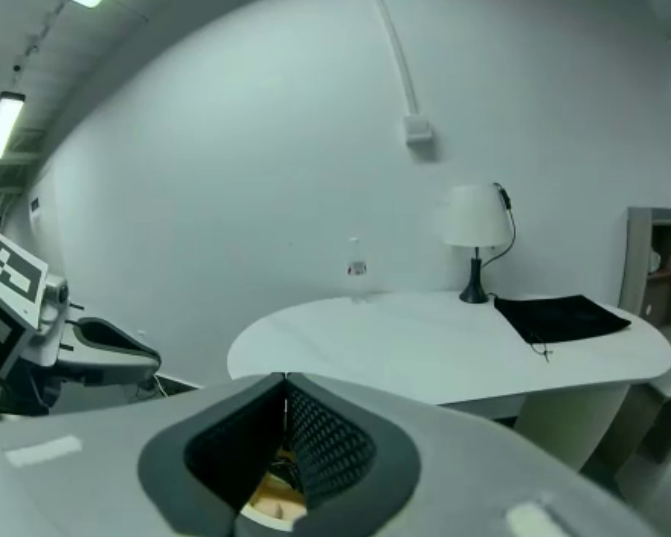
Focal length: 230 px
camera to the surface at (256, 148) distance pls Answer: 849 millimeters
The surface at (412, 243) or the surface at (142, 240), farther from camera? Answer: the surface at (142, 240)
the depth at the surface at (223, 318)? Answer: 1065 millimeters
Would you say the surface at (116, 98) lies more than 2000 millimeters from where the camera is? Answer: no
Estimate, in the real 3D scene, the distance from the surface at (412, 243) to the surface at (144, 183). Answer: 1397 millimeters
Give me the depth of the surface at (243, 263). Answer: 976 millimeters
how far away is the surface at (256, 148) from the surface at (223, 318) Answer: 826 millimeters
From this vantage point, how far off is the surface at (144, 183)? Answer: 969 millimeters
